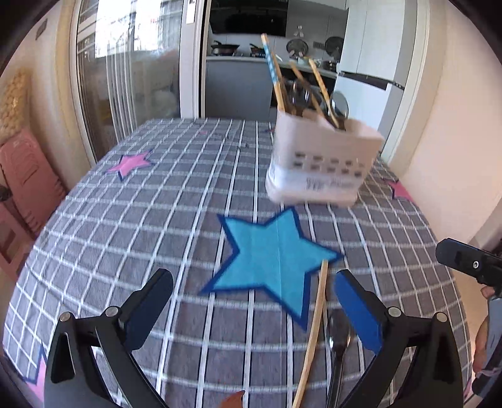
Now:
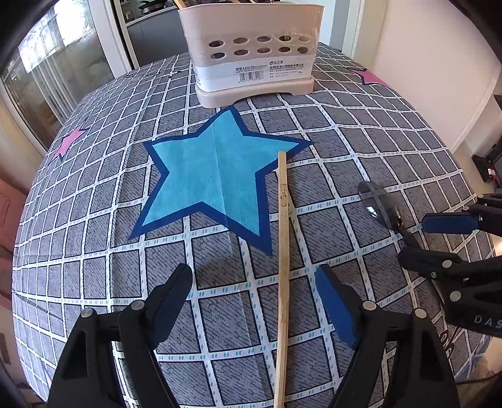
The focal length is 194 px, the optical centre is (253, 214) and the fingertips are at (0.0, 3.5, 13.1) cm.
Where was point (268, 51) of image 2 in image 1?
[333, 170]
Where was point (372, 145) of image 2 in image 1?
[387, 261]
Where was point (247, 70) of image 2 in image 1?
[314, 181]
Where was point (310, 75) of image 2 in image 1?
[356, 192]
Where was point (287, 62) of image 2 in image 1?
[343, 181]
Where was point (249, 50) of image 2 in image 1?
[321, 167]
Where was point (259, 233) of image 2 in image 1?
[301, 316]
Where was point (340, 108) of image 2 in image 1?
[370, 226]
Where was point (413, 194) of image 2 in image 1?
[407, 301]
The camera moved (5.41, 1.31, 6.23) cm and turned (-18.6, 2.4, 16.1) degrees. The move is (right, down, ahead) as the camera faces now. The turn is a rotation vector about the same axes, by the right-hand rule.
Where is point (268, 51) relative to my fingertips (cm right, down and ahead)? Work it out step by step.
Same point in image 1: (333, 170)
Lens distortion: too large to triangulate
Estimated depth ≈ 15.2 cm
Right of the camera ≈ 1.6 cm
Down from the camera ≈ -17.5 cm
From the fingertips = (right, down, depth) − fingertips = (1.6, -17.5, 15.2) − (0.0, 3.5, 13.1) = (1.6, -21.0, 2.1) cm
Between the fingers? no
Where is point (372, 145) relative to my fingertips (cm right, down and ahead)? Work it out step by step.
Same point in image 1: (387, 261)
Lens distortion: too large to triangulate
Estimated depth ≈ 17.1 cm
Right of the camera ≈ 12.9 cm
Down from the camera ≈ -7.5 cm
From the fingertips = (right, down, depth) − fingertips = (12.9, -7.5, 17.1) − (0.0, 3.5, 13.1) = (12.9, -11.0, 4.0) cm
Between the fingers? no
